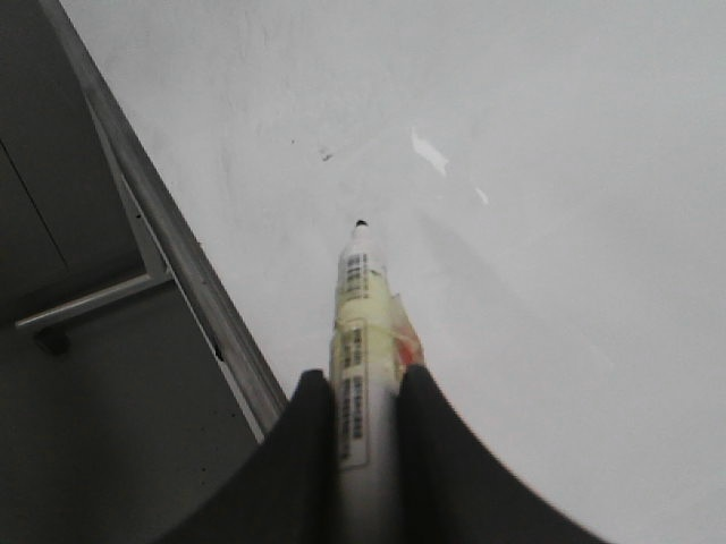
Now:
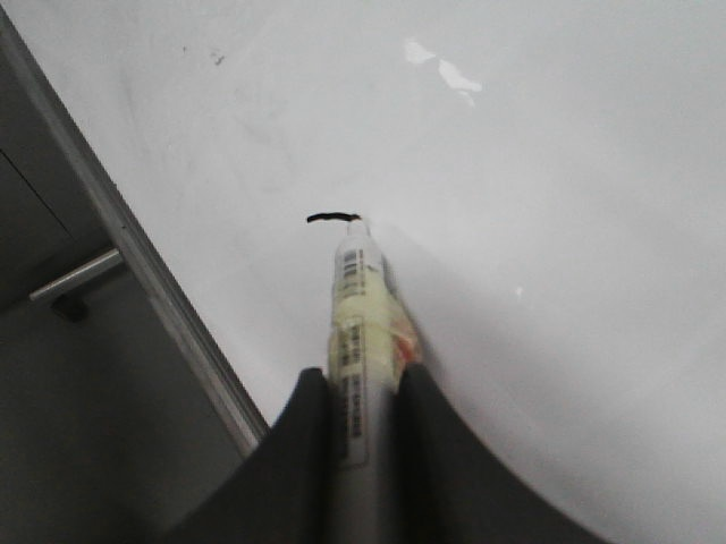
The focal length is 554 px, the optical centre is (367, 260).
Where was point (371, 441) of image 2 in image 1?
moved
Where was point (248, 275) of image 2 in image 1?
hidden
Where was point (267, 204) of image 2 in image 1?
hidden
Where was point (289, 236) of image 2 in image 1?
hidden
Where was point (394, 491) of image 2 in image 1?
on the gripper
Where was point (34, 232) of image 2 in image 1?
[34, 261]
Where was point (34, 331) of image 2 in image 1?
[12, 360]
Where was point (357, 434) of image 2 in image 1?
moved
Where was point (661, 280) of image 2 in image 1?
out of view
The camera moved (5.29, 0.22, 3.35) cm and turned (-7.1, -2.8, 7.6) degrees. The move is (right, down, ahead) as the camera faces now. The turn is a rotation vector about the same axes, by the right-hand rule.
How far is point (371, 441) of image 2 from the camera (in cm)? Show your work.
Match in image 1: it moved, so can't triangulate
Depth by eye ≈ 9.8 cm
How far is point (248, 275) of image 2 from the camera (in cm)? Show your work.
Match in image 1: hidden, so can't triangulate
Depth by eye ≈ 22.7 cm
